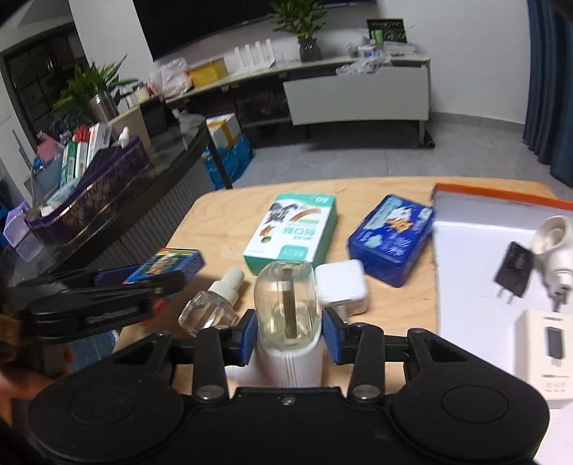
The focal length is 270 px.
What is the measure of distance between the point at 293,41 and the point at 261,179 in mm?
858

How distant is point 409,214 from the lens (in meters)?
0.245

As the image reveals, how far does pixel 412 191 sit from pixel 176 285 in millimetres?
296

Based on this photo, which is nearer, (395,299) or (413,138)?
(395,299)

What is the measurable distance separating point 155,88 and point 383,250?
157.2cm

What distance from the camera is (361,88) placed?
93.1cm

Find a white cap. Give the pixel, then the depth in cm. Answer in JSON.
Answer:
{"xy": [227, 287], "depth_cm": 23.9}

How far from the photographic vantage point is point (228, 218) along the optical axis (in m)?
0.364

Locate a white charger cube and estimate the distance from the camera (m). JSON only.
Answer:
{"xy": [342, 286], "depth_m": 0.210}

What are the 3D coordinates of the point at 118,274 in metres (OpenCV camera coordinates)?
(-0.162, 0.023, 0.218)

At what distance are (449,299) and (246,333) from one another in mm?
189

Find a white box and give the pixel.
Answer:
(547,361)

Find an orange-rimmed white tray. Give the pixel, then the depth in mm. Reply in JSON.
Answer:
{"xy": [465, 257], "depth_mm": 228}

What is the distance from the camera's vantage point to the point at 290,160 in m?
1.273

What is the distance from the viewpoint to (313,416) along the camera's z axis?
5.0 centimetres

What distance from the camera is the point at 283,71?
1041 mm

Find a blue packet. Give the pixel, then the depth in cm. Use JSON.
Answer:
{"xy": [392, 237], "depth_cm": 22.9}

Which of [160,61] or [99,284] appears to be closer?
[99,284]

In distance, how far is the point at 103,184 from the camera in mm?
351

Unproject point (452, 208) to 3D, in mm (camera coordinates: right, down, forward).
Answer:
(178, -46, 250)

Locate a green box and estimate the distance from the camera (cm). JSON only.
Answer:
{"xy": [292, 229], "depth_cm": 26.6}

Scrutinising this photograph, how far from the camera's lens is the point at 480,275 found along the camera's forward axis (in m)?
0.209
